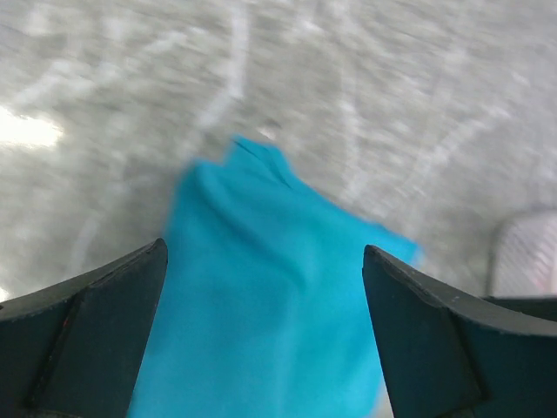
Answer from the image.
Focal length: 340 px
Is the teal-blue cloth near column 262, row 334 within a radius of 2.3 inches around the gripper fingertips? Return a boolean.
false

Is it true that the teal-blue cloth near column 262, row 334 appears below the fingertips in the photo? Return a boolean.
true

